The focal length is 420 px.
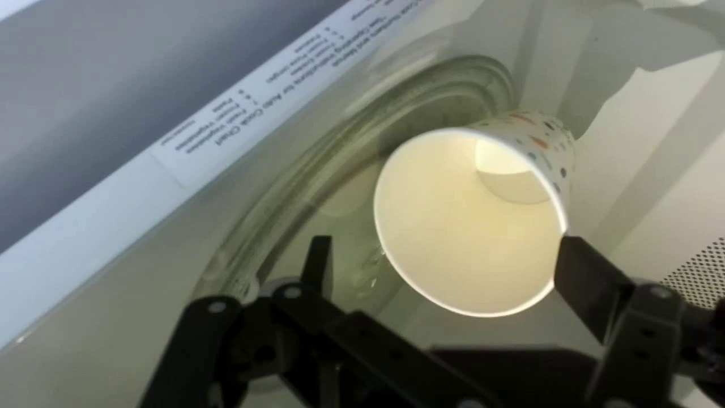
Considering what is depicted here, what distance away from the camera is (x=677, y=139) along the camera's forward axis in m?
0.233

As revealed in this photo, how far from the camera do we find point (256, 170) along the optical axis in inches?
5.74

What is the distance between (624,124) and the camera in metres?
0.254

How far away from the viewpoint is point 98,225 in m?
0.130

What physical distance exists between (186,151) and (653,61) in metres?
0.230

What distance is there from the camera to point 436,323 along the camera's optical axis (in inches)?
16.25

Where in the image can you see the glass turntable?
[363, 131]

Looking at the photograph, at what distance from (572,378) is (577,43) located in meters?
0.214

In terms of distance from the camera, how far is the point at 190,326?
0.100 metres

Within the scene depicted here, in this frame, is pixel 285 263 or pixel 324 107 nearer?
pixel 324 107

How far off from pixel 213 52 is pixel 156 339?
0.112 metres

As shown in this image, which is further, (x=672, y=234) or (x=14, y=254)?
(x=672, y=234)

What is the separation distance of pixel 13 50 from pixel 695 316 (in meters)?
0.202

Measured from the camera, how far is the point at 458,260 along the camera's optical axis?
0.744ft

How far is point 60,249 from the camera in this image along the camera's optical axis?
128mm

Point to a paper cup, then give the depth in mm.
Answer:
(469, 226), 243 mm

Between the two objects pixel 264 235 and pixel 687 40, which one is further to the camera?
pixel 687 40

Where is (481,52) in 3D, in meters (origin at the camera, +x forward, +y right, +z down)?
(0.210, 0.058, -0.077)

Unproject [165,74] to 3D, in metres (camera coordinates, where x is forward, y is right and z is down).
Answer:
(0.150, -0.073, -0.047)
